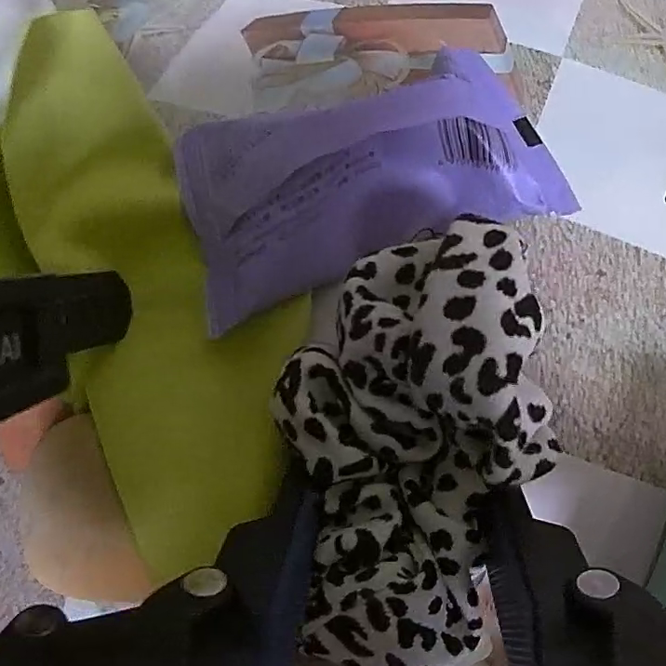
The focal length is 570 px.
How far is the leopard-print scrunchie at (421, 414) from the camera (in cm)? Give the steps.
Actual span ≈ 4.8 cm
Edge pixels: (301, 469), (556, 439)
Apparent span = sqrt((556 - 301)^2 + (469 - 439)^2) = 257 px
Distance = focal length * actual span / apparent span = 570 * 4.8 / 257 = 10.6 cm
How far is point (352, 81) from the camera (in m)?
0.17
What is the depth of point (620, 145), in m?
0.16
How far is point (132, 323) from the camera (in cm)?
12.4
